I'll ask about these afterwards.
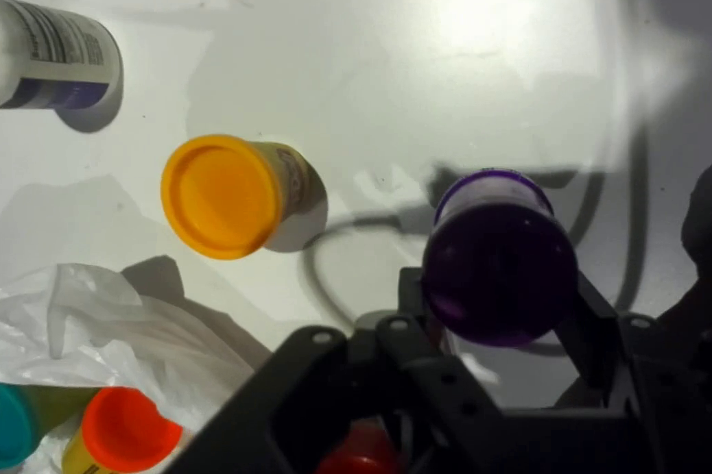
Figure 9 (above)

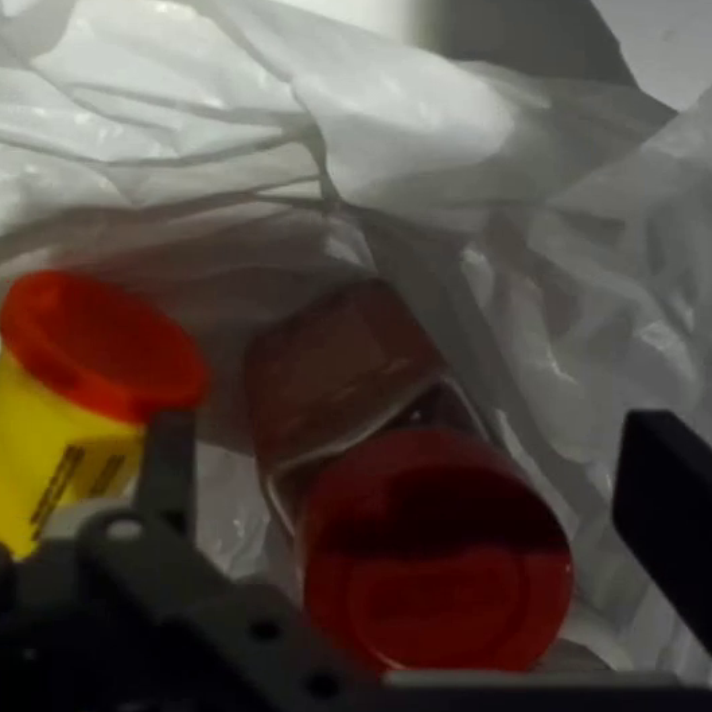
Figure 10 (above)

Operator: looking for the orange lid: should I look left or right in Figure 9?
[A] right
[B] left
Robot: B
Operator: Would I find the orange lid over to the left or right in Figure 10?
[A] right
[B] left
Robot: B
